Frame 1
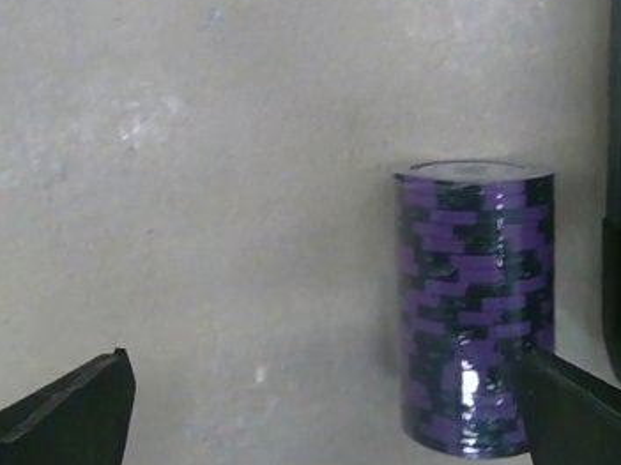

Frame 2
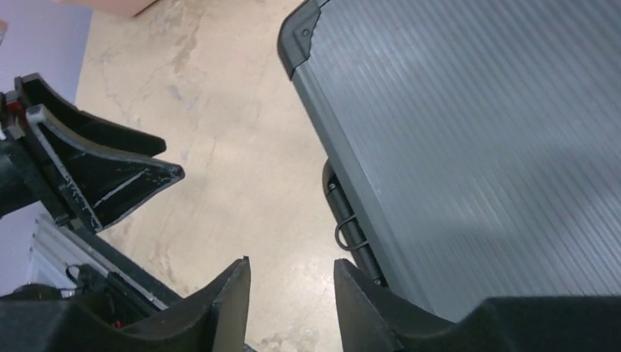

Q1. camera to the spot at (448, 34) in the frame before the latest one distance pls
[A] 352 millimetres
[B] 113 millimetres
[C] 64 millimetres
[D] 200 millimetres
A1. [D]

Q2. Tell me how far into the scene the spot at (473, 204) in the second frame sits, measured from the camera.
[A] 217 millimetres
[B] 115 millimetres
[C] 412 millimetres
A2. [A]

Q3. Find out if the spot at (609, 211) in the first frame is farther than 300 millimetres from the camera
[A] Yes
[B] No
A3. [B]

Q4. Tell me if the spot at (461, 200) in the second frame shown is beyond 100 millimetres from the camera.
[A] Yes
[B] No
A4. [A]

